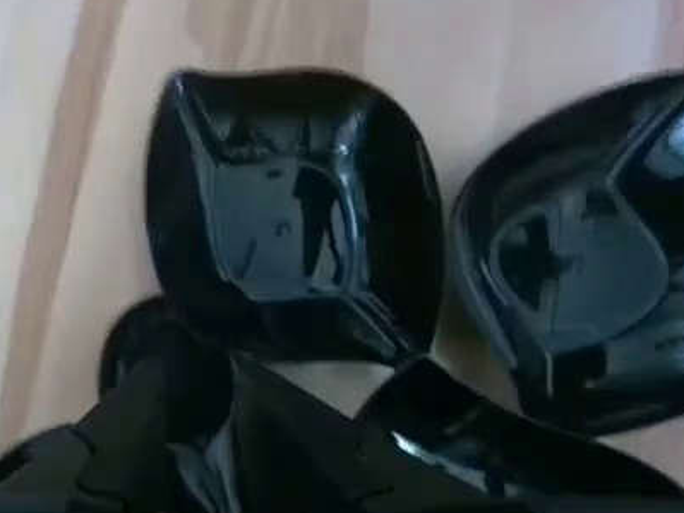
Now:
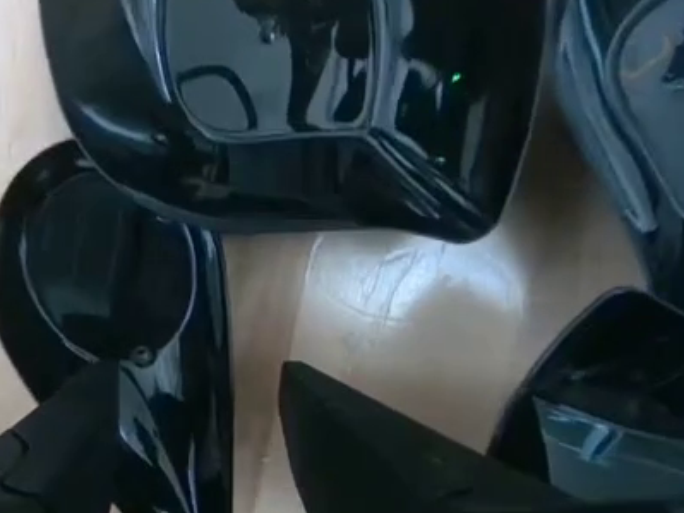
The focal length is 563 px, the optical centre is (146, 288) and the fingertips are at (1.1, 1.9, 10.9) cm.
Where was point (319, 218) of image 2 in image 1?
[316, 352]
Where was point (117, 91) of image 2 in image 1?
[193, 264]
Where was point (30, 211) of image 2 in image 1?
[126, 346]
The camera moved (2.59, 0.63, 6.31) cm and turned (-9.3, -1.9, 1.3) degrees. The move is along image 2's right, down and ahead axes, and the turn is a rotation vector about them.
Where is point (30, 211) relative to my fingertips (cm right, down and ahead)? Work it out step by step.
Match in image 1: (126, 346)
Lens distortion: small
With the camera's turn undone = (126, 346) rotated by (9.3, 1.9, -1.3) degrees = (145, 255)
Parallax in x = 145 - 30 = 115 px
Pixels from centre = 145 - 146 = -1 px
Depth = (focal length * move right - pixels from centre * move ahead) / parallax = (563 * 2.59 - (-1) * 6.31) / 115 = (1458.17 - (-6.31)) / 115 = 1464.48 / 115 = 12.7 cm
Right of the camera = (x - centre x) * depth / focal length = (30 - 146) * 12.7 / 563 = -2.6 cm
Down from the camera = (y - centre y) * depth / focal length = (211 - 288) * 12.7 / 563 = -1.7 cm
Offset = (right, down, depth) - fingertips = (-2.6, -1.7, 12.7) - (1.1, 1.9, 10.9) = (-3.7, -3.6, 1.8) cm
Between the fingers? no
